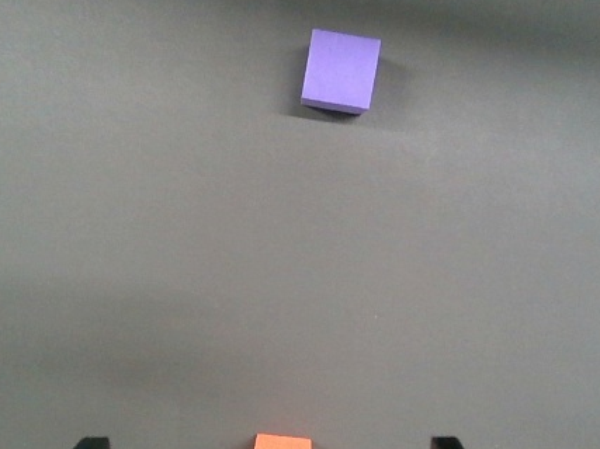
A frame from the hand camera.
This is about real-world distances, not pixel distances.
Between point (215, 350) and point (256, 394), the distance is 0.067 m.
In camera coordinates, point (37, 7) has a depth of 0.541 m.
The distance from the camera to point (256, 394) is 0.579 m.
The range from the camera to point (44, 285) is 0.568 m.
In camera coordinates, point (462, 357) has a depth of 0.573 m.
Point (554, 232) appears at a camera distance of 0.560 m.
